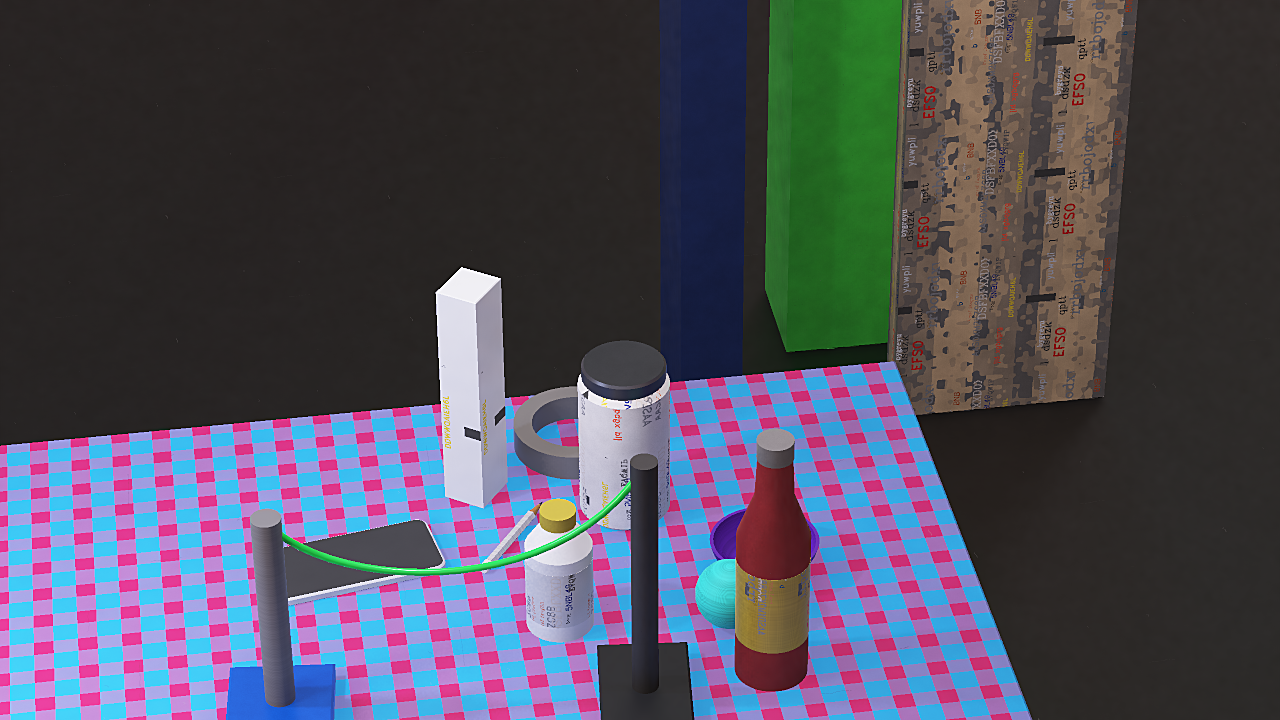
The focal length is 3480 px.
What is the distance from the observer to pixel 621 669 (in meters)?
2.832

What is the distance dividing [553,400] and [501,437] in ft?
0.366

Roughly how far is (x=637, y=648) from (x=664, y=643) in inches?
3.15

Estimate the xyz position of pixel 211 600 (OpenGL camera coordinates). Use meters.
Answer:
(-0.361, -0.203, -2.933)

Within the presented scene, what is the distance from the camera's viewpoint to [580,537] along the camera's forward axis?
2.849 metres

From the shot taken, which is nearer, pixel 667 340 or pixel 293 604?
pixel 293 604

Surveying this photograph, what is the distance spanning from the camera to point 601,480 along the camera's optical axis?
2.978 m

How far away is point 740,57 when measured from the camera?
4.162m

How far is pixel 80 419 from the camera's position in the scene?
15.095 feet

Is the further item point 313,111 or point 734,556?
point 313,111

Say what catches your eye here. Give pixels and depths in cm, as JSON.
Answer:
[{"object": "pencil", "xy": [512, 536], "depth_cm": 299.1}, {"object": "bottle", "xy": [559, 577], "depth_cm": 284.6}]

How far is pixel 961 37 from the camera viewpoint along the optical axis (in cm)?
427.6

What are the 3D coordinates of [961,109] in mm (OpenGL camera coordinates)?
(400, 312, -4335)

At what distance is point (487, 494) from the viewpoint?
303.6cm

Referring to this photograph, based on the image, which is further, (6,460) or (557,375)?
(557,375)

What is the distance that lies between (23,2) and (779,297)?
59.35 inches

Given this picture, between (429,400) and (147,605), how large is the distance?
1.716 metres

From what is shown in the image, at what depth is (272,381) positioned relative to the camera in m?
4.671
